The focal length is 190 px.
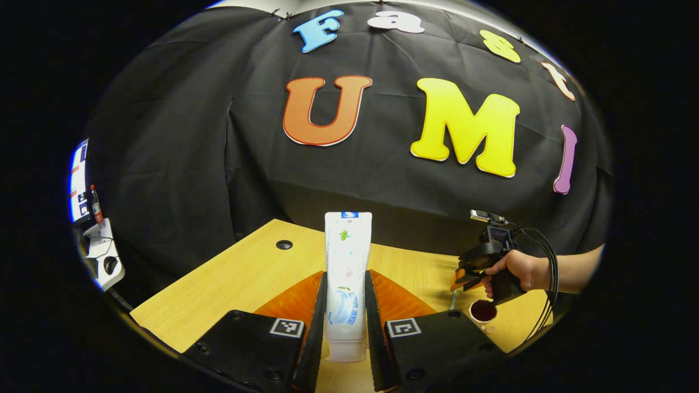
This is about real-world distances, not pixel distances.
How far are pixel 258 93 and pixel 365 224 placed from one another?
0.67 metres

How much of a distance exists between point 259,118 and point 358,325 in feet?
2.19

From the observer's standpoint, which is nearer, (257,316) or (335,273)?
(257,316)

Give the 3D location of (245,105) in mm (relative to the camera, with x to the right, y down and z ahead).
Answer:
(-378, -380, 499)

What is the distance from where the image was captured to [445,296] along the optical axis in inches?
12.56

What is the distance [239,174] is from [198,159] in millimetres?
181

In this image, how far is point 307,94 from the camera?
49.7cm

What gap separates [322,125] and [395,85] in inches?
10.56

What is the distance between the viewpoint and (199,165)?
0.46m

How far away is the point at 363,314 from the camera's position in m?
0.10

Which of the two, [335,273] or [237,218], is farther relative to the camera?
[237,218]

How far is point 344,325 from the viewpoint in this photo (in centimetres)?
9.9

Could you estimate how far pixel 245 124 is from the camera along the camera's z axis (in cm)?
51.8

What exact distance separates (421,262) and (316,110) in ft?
2.00

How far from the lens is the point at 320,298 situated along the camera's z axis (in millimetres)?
99

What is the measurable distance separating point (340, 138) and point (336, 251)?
1.466 ft

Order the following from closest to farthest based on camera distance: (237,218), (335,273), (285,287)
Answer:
(335,273) → (285,287) → (237,218)

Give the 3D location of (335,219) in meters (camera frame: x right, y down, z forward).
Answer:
(-0.011, 0.020, 0.139)

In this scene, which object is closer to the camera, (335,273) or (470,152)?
(335,273)

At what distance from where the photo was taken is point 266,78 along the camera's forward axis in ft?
1.58

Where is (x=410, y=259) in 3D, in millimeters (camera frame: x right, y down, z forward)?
(174, 203, 466)

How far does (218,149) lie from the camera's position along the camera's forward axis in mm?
518

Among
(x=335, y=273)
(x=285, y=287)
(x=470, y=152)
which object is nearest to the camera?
(x=335, y=273)
